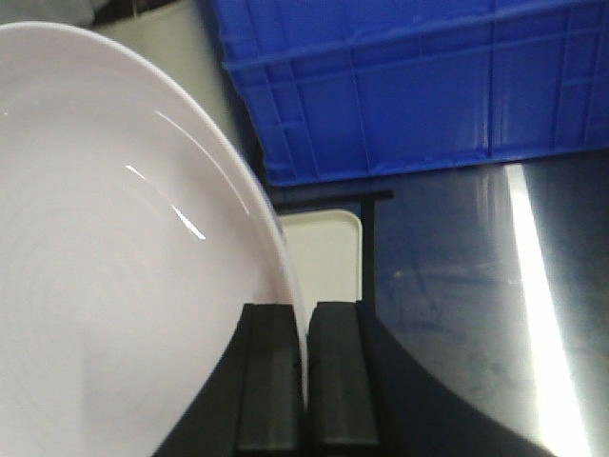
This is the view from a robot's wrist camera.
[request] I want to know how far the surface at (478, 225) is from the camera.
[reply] 47.1 centimeters
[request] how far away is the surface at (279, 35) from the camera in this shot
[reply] 47.9 centimeters
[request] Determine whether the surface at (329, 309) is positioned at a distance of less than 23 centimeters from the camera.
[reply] Yes
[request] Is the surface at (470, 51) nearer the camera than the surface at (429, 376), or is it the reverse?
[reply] The surface at (429, 376)
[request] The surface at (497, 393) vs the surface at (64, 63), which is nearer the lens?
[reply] The surface at (64, 63)
